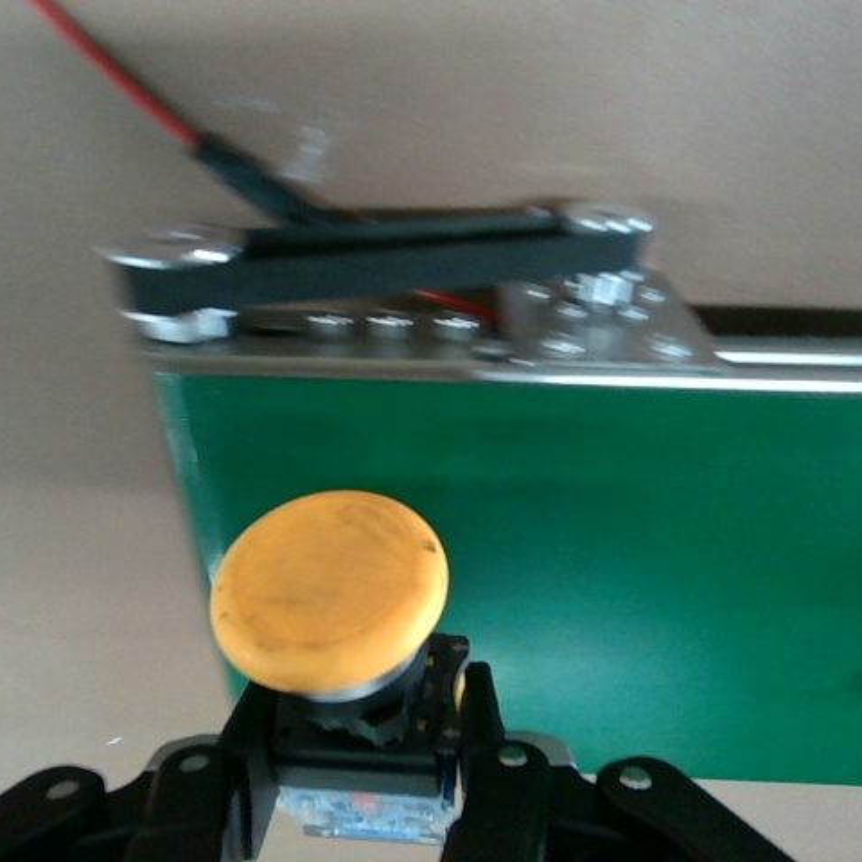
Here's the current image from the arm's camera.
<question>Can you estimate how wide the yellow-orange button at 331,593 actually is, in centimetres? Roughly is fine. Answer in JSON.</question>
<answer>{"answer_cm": 4}</answer>
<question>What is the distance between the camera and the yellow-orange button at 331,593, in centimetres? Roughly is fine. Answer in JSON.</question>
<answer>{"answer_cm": 11}</answer>
